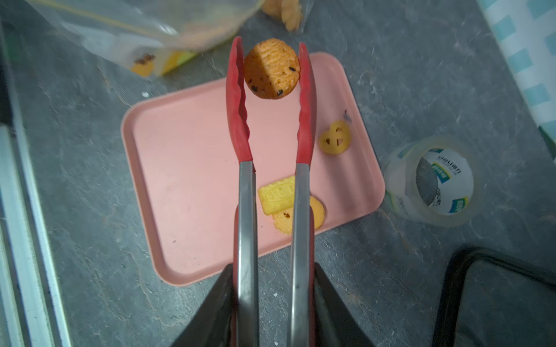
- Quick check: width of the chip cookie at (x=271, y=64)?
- In reality, the chip cookie at (x=271, y=64) is 3.9 cm wide.
